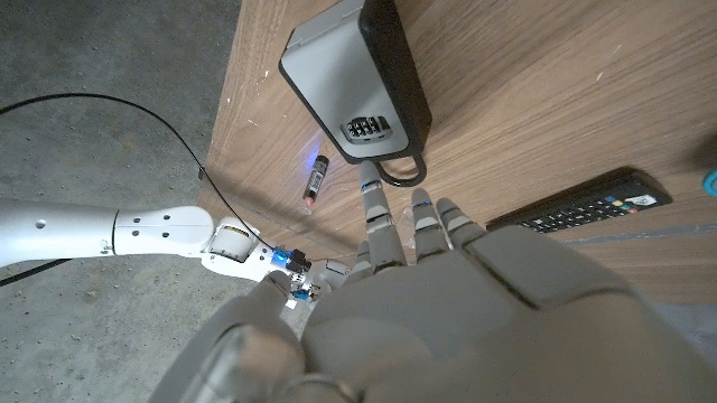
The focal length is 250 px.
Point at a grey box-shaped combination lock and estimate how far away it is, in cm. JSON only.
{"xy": [347, 67], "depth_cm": 17.7}
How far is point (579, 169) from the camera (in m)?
0.25
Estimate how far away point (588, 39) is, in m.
0.16
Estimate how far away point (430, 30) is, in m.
0.18
